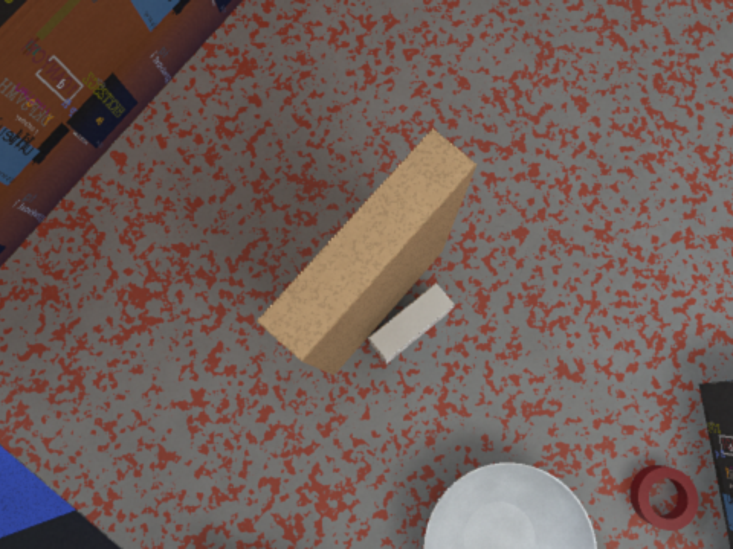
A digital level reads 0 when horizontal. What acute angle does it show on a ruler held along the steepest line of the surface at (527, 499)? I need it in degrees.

Around 39 deg

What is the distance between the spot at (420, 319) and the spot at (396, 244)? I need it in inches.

Around 6.9in

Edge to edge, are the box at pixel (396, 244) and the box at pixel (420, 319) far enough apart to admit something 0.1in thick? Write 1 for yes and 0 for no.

1

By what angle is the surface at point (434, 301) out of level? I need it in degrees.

Around 0 deg

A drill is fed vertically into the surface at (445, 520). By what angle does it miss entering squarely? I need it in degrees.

Around 48 deg

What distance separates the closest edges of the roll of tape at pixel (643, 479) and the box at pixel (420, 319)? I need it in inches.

Around 8.2in

